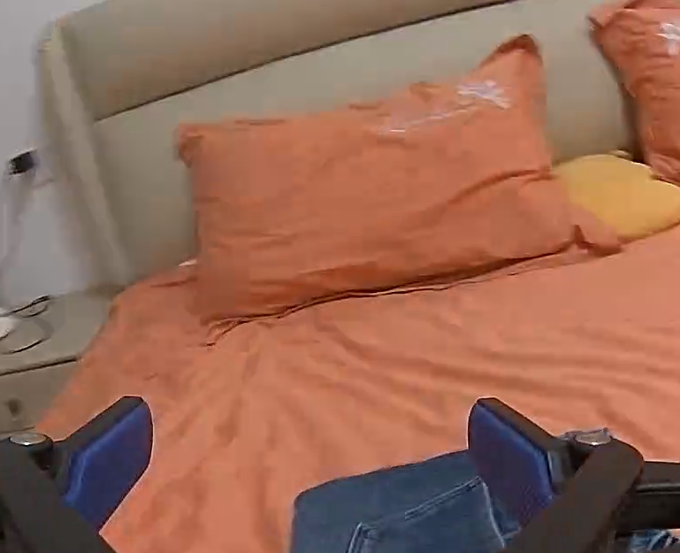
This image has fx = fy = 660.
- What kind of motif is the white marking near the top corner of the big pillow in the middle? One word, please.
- Flower
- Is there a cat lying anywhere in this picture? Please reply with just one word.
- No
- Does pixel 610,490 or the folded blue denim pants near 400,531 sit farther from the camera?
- the folded blue denim pants near 400,531
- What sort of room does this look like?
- It looks like a bedroom, with a made-up bed and a nightstand beside it.
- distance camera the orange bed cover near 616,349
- 70.3cm
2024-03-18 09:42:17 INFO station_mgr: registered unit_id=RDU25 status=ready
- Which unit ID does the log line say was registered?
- The unit ID is RDU25.
